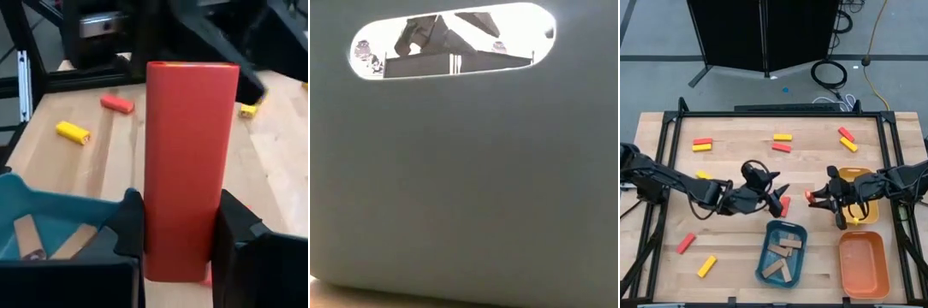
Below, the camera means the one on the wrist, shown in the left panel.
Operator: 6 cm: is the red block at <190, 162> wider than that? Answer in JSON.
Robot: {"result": false}
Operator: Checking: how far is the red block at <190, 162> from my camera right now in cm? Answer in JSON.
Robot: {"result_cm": 8.4}
